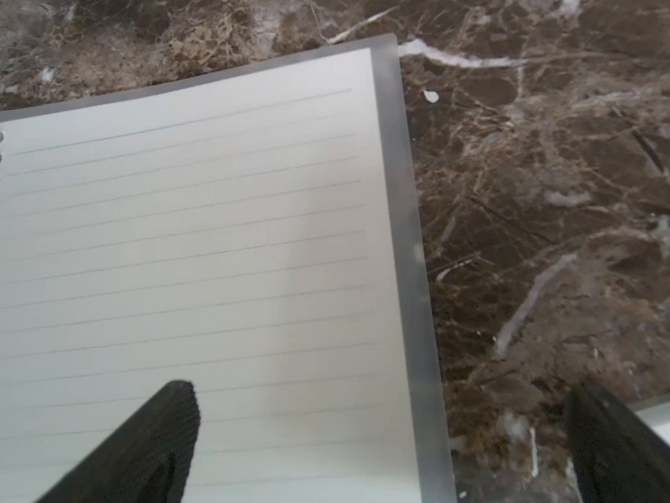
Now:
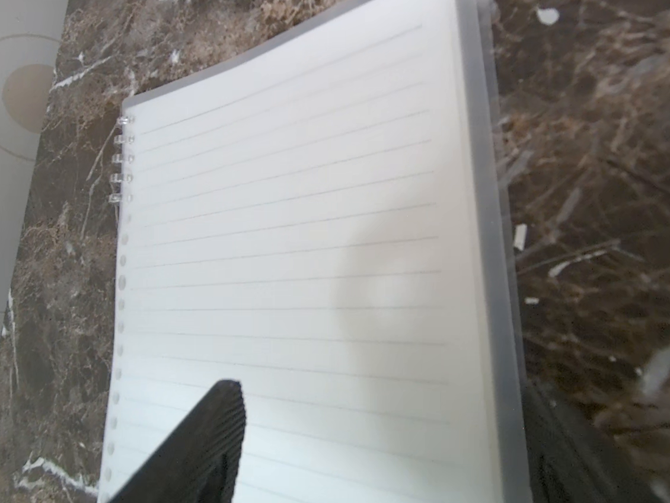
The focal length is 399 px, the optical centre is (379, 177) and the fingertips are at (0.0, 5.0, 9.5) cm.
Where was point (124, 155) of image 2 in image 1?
out of view
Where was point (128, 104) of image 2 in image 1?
out of view
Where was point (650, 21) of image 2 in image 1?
[493, 110]
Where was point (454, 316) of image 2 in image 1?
[380, 320]
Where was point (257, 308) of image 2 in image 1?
[171, 336]
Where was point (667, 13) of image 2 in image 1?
[502, 107]
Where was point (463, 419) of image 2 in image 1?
[388, 400]
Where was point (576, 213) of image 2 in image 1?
[453, 234]
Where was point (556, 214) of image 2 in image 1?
[440, 235]
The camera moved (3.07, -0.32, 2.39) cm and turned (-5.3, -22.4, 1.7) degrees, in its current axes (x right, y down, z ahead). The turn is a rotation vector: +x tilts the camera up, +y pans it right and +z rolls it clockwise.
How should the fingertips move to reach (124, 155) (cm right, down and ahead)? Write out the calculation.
In image 1: out of view, so can't triangulate
Depth by eye ≈ 22.6 cm
Right of the camera ≈ -14.4 cm
Down from the camera ≈ -1.1 cm
Offset = (right, down, depth) - fingertips = (-14.4, -1.1, 22.6) - (0.0, 5.0, 9.5) = (-14.4, -6.1, 13.1) cm
Is that point where the fingertips would close? no
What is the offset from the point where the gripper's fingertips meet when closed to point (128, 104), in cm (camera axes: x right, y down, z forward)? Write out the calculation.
In image 1: out of view, so can't triangulate
Depth by eye ≈ 23.3 cm
Right of the camera ≈ -14.7 cm
Down from the camera ≈ -4.0 cm
Offset = (right, down, depth) - fingertips = (-14.7, -4.0, 23.3) - (0.0, 5.0, 9.5) = (-14.7, -9.0, 13.8) cm
Is that point where the fingertips would close? no
